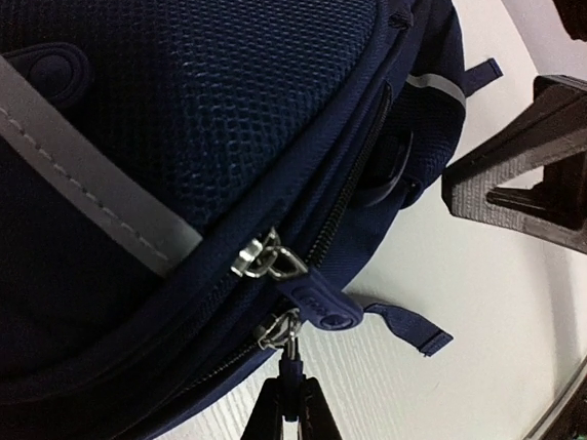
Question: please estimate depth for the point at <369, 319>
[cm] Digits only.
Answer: 22.4

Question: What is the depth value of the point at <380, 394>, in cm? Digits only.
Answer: 21.8

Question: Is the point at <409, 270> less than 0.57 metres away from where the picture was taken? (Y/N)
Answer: Y

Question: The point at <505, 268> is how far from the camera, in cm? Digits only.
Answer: 29.0

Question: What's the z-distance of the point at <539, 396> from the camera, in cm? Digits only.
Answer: 29.5

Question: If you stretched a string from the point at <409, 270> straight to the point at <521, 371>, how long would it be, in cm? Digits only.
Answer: 19.7

